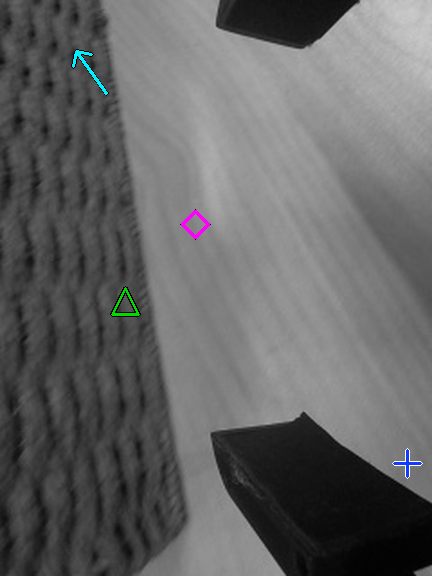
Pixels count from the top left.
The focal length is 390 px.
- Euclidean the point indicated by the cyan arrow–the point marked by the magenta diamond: 100 millimeters
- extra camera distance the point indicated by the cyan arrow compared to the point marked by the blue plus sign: 50 millimeters
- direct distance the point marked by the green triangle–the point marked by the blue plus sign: 118 millimeters
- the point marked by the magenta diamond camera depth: 170 millimeters
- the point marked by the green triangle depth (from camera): 165 millimeters
